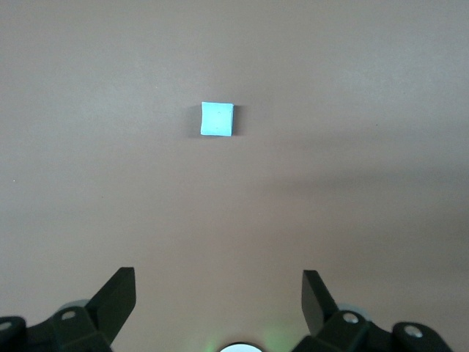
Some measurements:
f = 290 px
The blue block, left or right of the fingertips, and how much? Approximately 2.8 cm to the left.
What's the camera depth reading for the blue block? About 54.9 cm.
